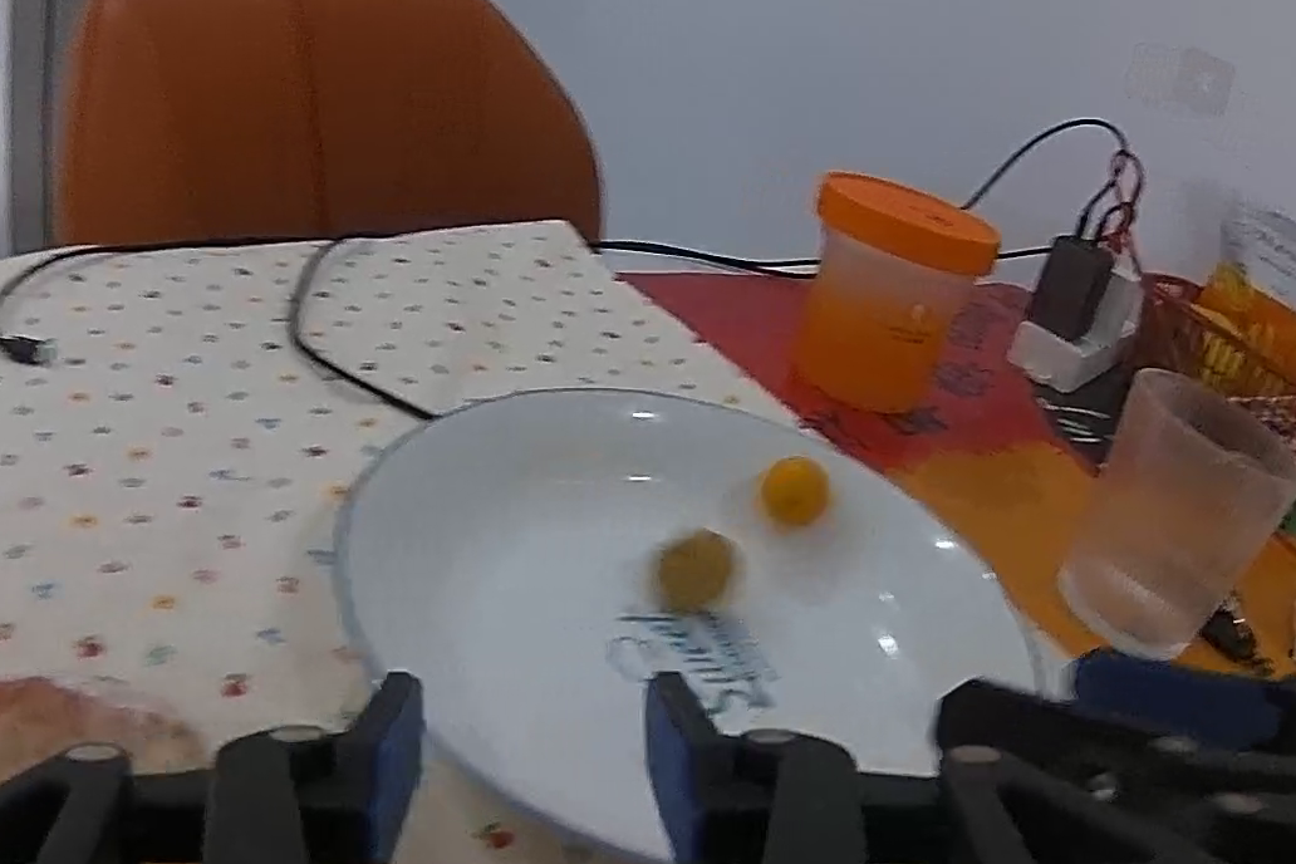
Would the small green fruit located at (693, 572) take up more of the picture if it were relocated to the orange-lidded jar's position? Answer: no
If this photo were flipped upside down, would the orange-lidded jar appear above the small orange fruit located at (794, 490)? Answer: no
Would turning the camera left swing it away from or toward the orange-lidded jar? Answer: away from
